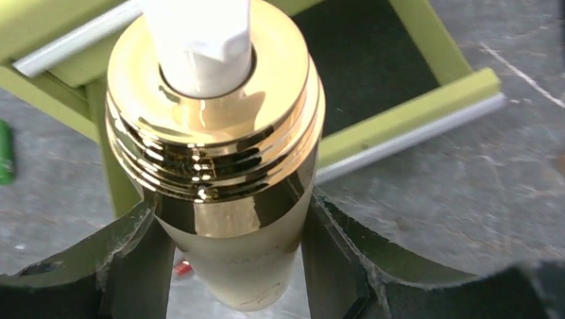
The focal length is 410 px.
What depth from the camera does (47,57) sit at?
0.224 metres

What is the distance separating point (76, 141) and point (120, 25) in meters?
0.185

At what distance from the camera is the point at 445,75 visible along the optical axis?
10.73 inches

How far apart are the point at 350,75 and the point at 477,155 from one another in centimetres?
10.0

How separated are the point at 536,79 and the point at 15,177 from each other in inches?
17.40

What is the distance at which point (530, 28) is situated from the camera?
29.9 cm

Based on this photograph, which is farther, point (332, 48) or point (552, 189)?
point (332, 48)

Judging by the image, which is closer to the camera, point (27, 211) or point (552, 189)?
point (552, 189)

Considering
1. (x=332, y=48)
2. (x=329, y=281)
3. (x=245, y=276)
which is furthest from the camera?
(x=332, y=48)

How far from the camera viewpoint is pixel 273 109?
0.235ft

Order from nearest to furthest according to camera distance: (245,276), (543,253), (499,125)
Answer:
(245,276) < (543,253) < (499,125)

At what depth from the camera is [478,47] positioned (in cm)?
30.4

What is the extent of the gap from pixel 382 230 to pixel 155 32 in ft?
0.793

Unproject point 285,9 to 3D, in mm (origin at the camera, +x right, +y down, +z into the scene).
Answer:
(2, -117, 316)

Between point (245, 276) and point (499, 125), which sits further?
point (499, 125)

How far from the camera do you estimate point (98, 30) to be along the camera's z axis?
8.79 inches

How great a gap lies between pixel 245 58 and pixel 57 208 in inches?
13.68

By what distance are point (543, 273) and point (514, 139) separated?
0.274 m

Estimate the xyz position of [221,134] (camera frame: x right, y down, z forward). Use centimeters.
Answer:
(-1.0, -0.4, 6.9)

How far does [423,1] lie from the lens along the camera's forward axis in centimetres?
25.7

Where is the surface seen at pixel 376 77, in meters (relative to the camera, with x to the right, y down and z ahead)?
(0.067, -0.059, 0.301)

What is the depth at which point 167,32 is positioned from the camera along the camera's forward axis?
60mm

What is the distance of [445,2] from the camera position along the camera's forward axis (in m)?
0.322
